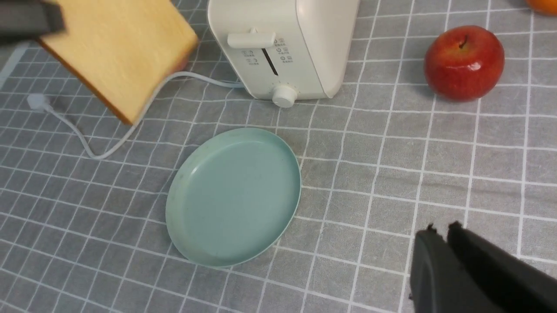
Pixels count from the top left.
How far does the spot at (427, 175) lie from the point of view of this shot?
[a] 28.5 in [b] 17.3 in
b
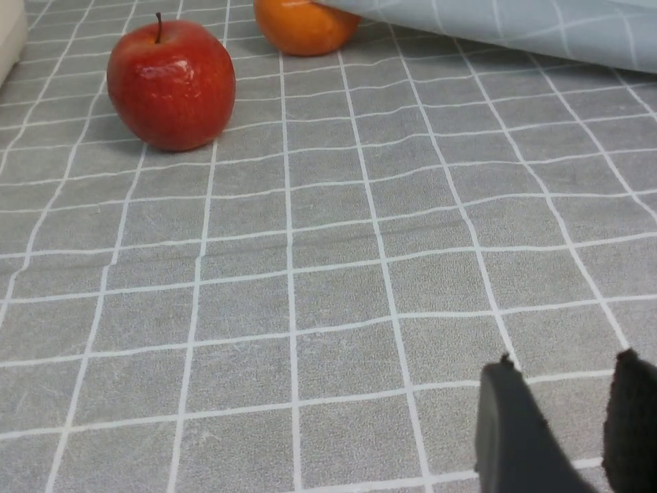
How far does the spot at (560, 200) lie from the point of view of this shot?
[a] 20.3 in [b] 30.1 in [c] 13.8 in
c
